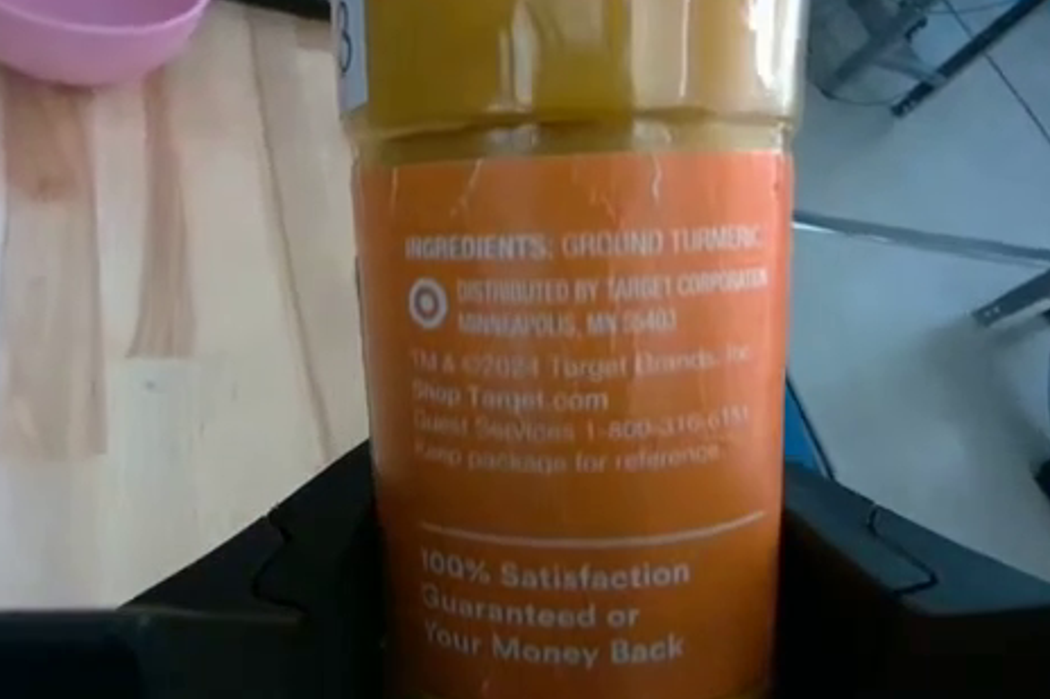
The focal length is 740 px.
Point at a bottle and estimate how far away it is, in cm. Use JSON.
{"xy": [569, 57], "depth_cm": 6.1}
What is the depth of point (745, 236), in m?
0.066
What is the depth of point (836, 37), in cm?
310.9
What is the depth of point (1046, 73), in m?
3.893
